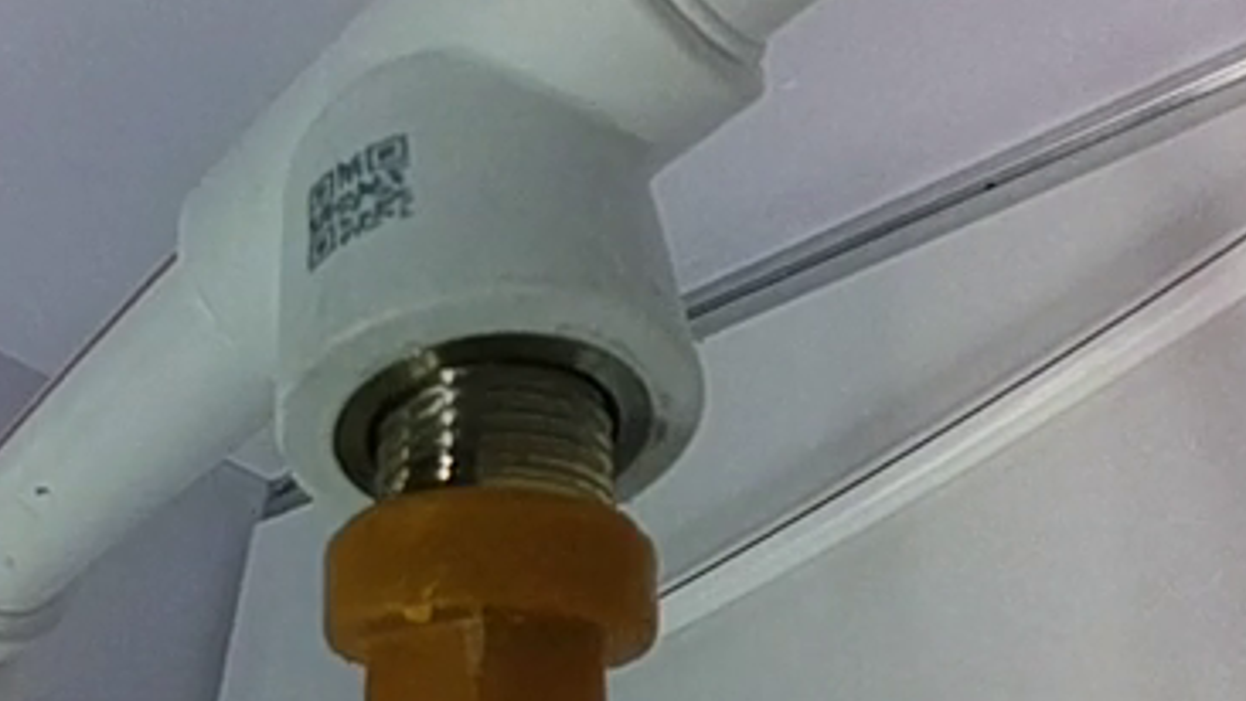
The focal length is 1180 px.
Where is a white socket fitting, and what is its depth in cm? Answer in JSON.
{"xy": [468, 209], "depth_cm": 9.9}
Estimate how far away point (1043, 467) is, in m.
0.465
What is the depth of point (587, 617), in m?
0.091
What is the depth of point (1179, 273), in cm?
43.6
